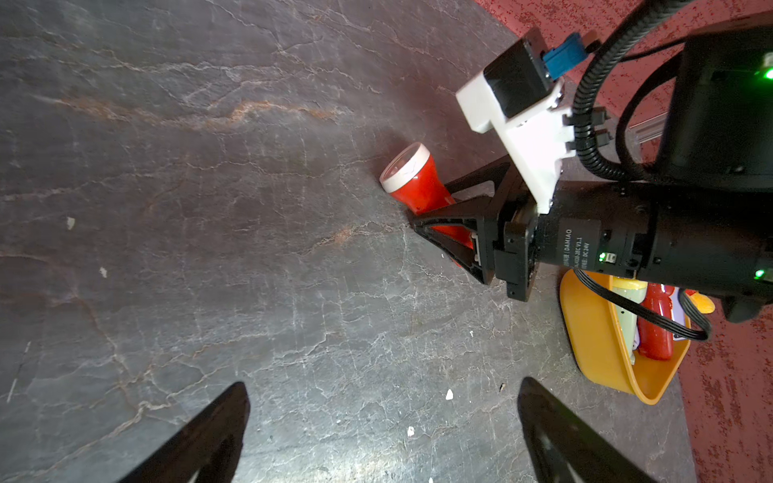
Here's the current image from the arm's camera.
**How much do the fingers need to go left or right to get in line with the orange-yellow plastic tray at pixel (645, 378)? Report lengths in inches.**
13.2 in right.

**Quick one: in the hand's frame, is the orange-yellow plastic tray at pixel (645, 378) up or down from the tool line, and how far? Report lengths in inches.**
8.6 in down.

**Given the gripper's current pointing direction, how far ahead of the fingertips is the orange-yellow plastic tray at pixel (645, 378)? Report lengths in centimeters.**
Approx. 17.3 cm.

